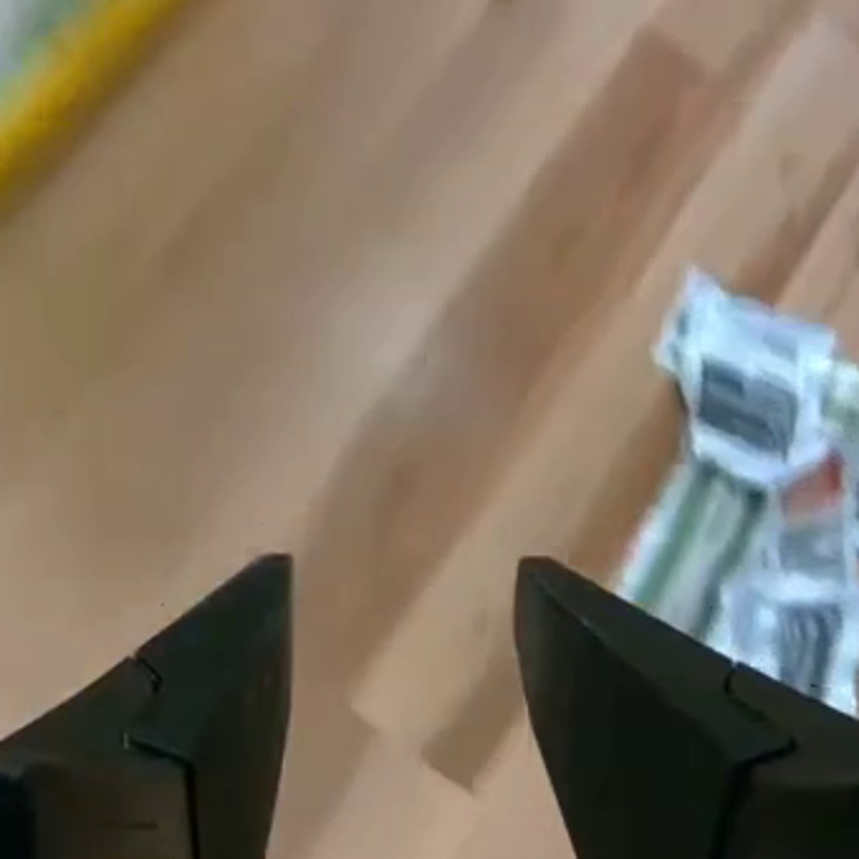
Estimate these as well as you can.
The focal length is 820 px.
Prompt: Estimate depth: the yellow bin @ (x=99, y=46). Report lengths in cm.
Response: 17.5 centimeters

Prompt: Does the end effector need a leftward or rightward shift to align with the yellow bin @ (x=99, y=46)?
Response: left

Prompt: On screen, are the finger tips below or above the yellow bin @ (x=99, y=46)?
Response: below

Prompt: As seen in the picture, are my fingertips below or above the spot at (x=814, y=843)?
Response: above

